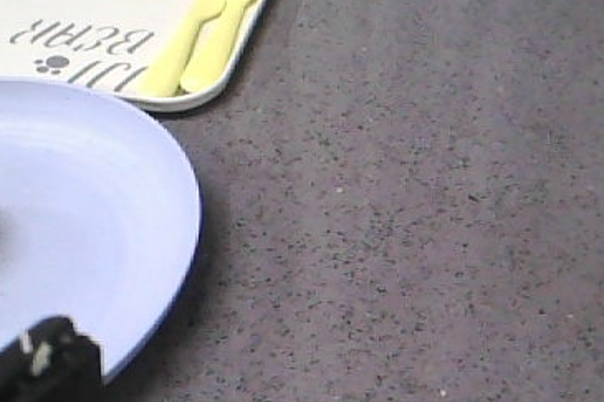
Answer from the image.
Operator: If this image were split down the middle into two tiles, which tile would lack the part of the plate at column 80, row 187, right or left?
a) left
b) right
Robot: b) right
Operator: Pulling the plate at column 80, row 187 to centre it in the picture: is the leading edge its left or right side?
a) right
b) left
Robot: a) right
